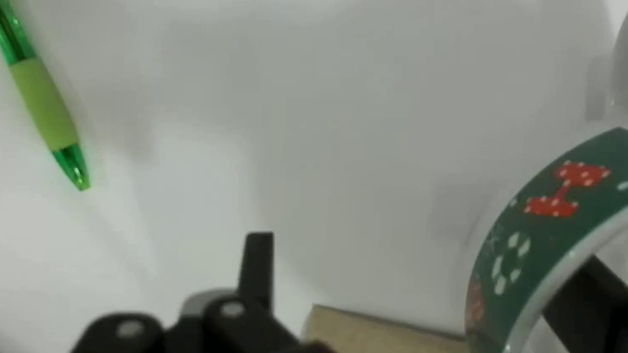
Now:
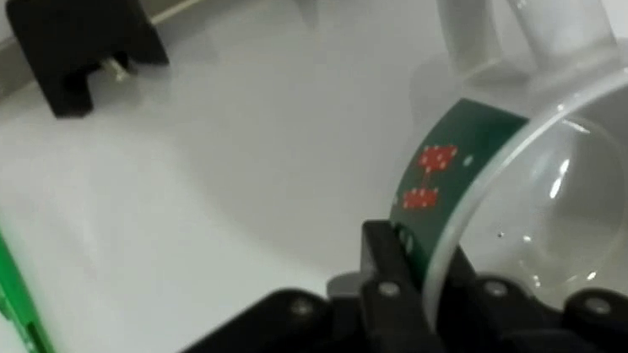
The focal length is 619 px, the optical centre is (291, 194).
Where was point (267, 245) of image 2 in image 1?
out of view
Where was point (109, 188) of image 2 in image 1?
out of view
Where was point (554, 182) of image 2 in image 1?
out of view
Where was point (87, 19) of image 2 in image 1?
out of view
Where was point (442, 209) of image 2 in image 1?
moved
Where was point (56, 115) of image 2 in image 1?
out of view
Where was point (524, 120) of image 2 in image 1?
moved
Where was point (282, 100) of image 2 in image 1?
out of view
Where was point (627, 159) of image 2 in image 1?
out of view
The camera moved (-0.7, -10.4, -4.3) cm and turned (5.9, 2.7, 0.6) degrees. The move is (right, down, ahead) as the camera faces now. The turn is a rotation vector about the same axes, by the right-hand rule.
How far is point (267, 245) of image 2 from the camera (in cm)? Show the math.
In image 1: out of view, so can't triangulate
Depth ≈ 23.2 cm
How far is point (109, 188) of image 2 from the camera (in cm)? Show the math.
In image 1: out of view, so can't triangulate
Depth ≈ 22.9 cm
